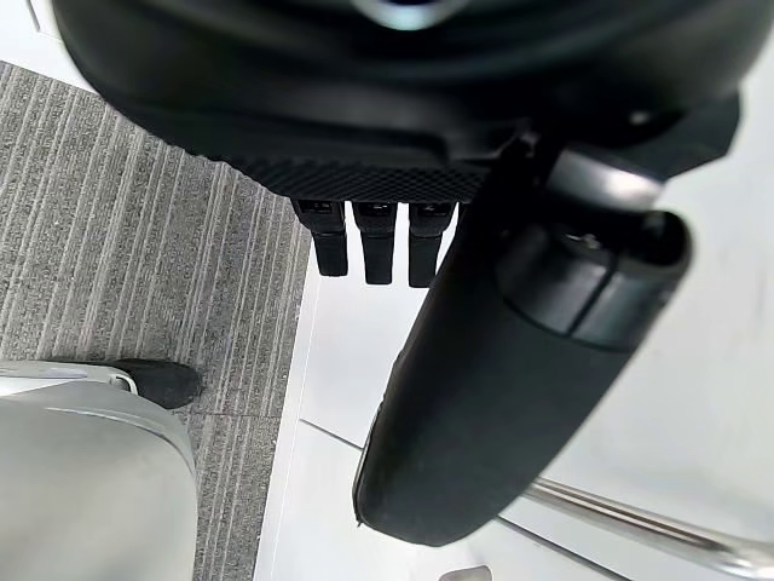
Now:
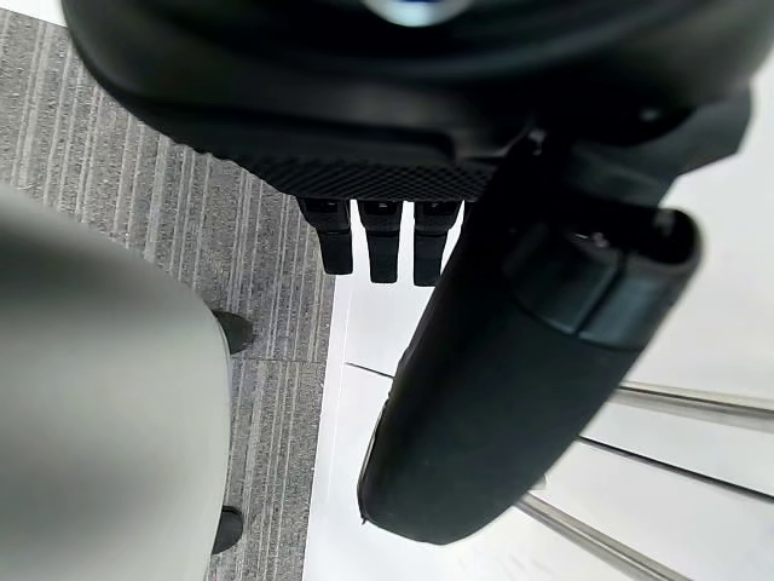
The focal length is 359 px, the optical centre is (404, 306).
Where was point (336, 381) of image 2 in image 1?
[289, 440]
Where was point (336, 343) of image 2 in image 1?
[293, 395]
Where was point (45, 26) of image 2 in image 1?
[11, 68]
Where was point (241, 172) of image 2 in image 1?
[205, 218]
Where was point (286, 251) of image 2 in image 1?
[245, 299]
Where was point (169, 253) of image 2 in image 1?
[117, 299]
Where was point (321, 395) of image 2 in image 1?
[272, 453]
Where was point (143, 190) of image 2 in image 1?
[96, 234]
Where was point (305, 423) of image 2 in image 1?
[253, 484]
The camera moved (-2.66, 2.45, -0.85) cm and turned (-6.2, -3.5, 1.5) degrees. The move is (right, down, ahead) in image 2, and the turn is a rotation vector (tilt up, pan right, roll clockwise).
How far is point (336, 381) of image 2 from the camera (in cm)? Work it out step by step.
Same point in image 1: (289, 440)
Lens distortion: small
Corrected for the turn = (289, 440) rotated by (6.2, 3.5, -1.5) degrees = (319, 398)
Parallax in x = 319 - 336 = -17 px
Pixels from centre = 319 - 404 = -85 px
Depth = (focal length * move right - pixels from centre * move ahead) / parallax = (359 * (-2.66) - (-85) * (-0.85)) / (-17) = (-954.94 - 72.25) / (-17) = -1027.19 / (-17) = 60.4 cm
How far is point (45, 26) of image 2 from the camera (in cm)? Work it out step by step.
Same point in image 1: (11, 68)
Lens distortion: too large to triangulate
Depth by eye ≈ 50.3 cm
